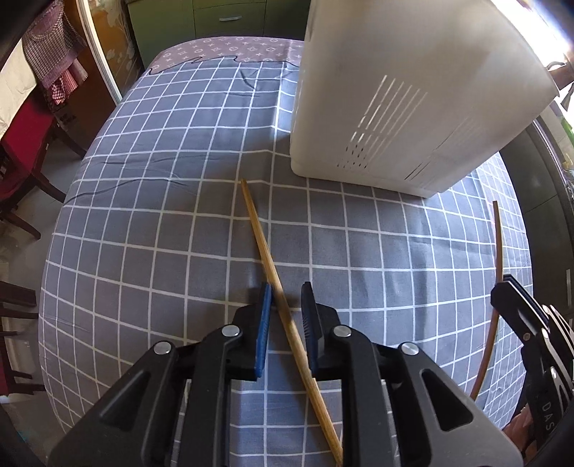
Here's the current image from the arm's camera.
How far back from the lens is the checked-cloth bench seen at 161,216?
137 mm
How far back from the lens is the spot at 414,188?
152 mm
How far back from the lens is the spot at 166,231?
134 mm
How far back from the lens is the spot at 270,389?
110 mm
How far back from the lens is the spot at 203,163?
153 mm
